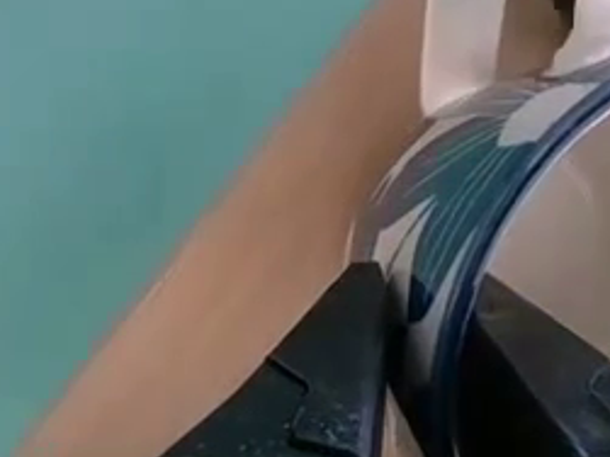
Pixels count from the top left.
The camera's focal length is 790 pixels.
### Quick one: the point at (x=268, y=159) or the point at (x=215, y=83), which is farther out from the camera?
the point at (x=215, y=83)

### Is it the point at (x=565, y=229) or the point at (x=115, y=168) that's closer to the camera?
the point at (x=565, y=229)

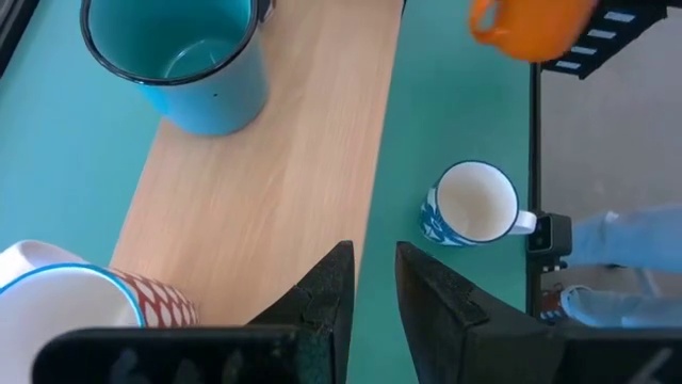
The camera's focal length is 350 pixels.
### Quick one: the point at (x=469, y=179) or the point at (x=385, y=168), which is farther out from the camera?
the point at (x=385, y=168)

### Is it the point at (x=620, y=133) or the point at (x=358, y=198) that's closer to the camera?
the point at (x=358, y=198)

